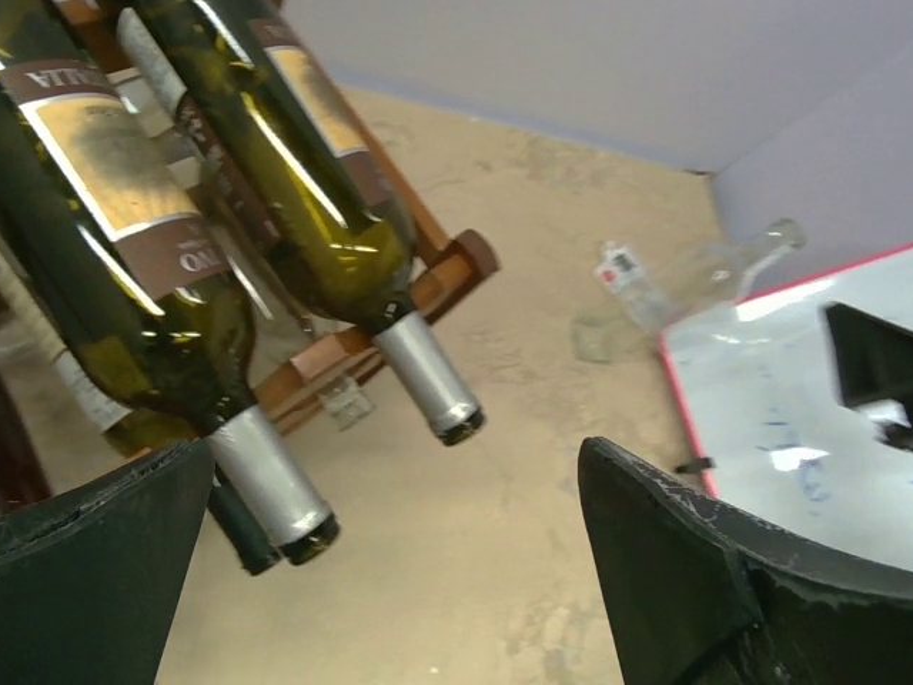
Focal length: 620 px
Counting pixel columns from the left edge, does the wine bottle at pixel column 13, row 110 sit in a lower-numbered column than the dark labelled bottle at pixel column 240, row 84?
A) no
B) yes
B)
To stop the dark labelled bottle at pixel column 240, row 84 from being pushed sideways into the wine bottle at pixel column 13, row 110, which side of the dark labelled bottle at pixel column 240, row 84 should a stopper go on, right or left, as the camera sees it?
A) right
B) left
B)
